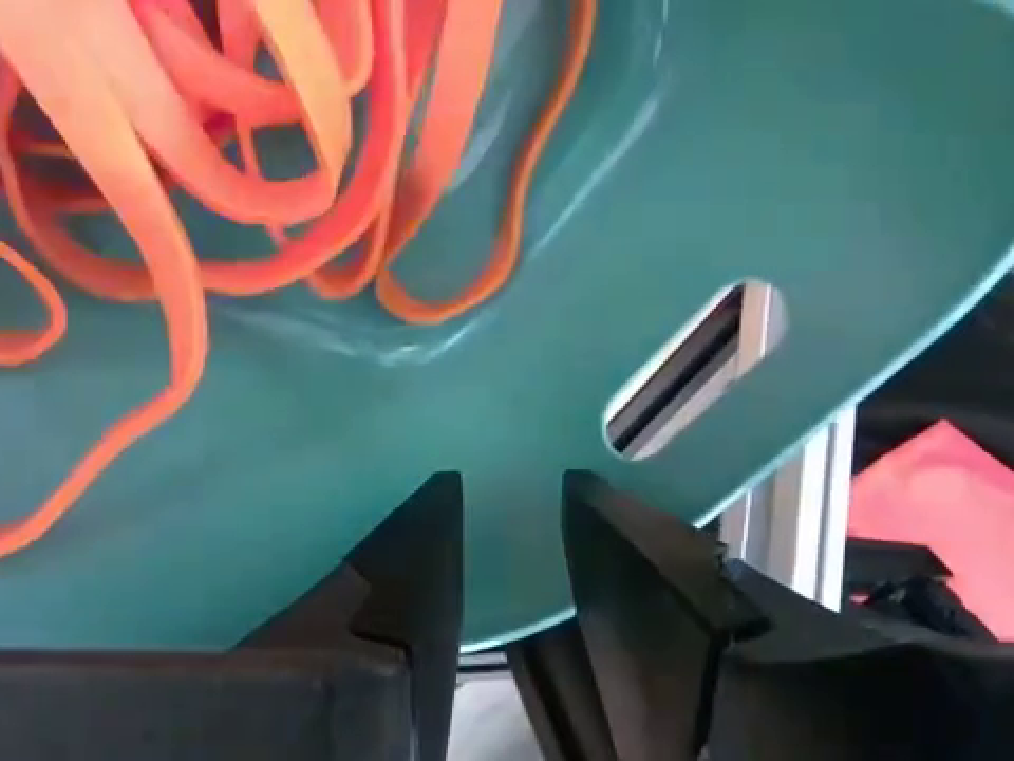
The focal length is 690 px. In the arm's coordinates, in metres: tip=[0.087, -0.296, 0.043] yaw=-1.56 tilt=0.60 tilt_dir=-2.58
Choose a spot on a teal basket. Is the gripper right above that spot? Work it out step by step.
Teal basket: pixel (820, 191)
Where the gripper would land: (431, 347)
Gap right in the picture ≈ 0.045 m
Gap up in the picture ≈ 0.044 m
Picture right, in the arm's axes = (cos(yaw), sin(yaw)) = (cos(-1.56), sin(-1.56)) = (0.011, -1.000)
Picture up, in the arm's axes = (-sin(yaw), cos(yaw)) = (1.000, 0.011)
Move = gap right × picture right + gap up × picture up = 0.045 × (0.011, -1.000) + 0.044 × (1.000, 0.011) = (0.044, -0.045) m
Goal = tip + move = (0.087, -0.296) + (0.044, -0.045) = (0.131, -0.341) m
Length of the move = √(0.044² + (-0.045)²) = 0.063 m
Lined up (within 0.02 m)? 0.063 ≥ 0.02, so no
